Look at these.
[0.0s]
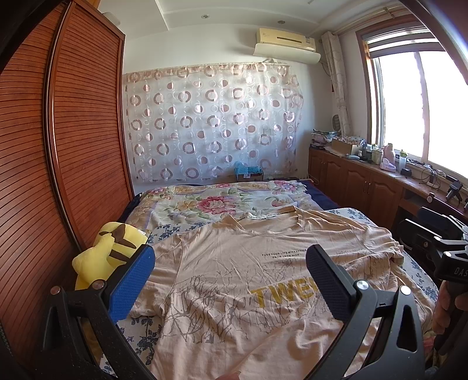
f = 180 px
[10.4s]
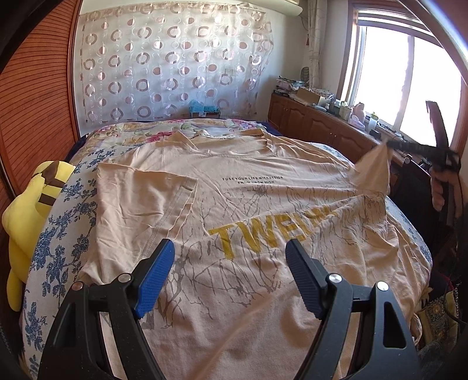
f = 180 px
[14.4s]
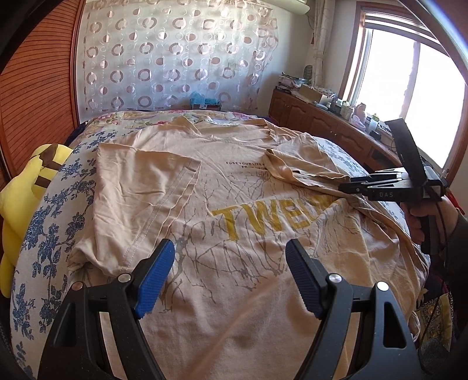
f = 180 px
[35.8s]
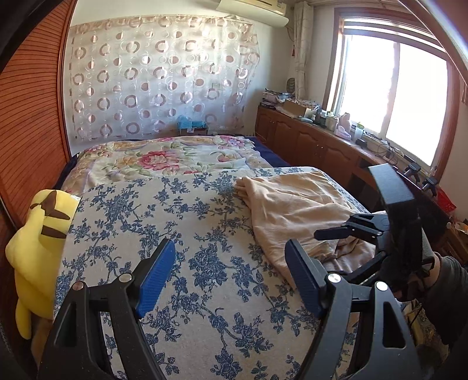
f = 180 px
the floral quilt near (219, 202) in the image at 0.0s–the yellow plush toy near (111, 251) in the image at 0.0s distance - 87.3 cm
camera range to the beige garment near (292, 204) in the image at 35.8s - 32.4 cm
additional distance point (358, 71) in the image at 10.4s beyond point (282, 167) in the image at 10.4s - 87.3 cm
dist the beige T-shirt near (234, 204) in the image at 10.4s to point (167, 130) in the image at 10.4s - 106.6 cm
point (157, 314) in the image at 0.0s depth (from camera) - 23.4 cm
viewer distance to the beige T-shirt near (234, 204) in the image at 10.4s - 23.2 cm
